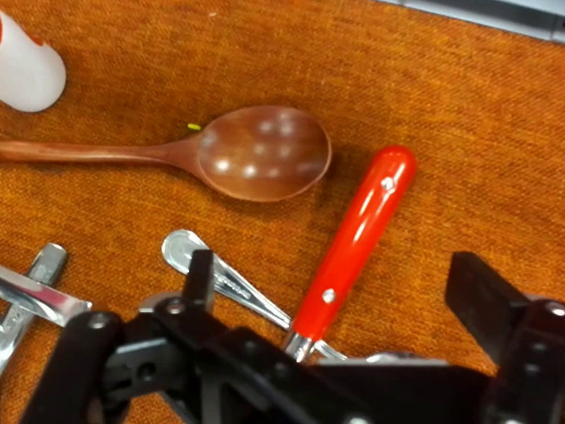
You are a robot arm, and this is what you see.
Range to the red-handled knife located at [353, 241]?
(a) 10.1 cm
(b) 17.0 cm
(b)

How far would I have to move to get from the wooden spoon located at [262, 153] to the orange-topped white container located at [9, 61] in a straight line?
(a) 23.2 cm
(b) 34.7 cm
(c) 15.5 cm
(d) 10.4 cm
(d)

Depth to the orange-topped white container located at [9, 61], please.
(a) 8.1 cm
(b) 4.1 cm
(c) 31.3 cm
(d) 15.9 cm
(d)

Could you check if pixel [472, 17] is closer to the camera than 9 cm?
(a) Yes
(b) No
(b)

